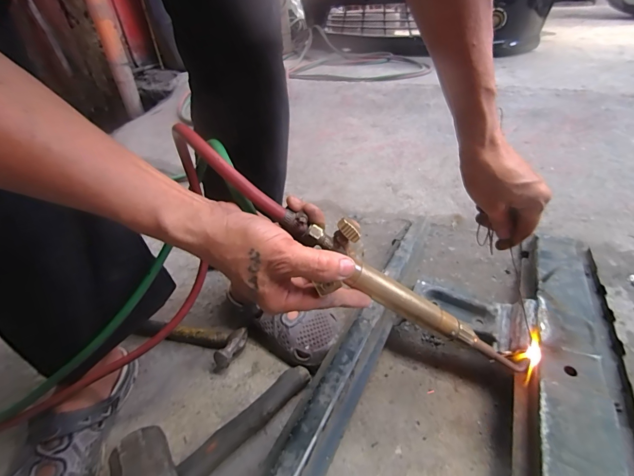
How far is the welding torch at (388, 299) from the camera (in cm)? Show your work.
Edge pixels: (285, 211), (524, 370)
Actual size ~ 27.4 cm
Size in pixels = sqrt((524 - 285)**2 + (370 - 211)**2) = 287 px
Focal length ~ 330 px
Depth = focal length * actual size / size in pixels = 330 * 27.4 / 287 = 31.5 cm
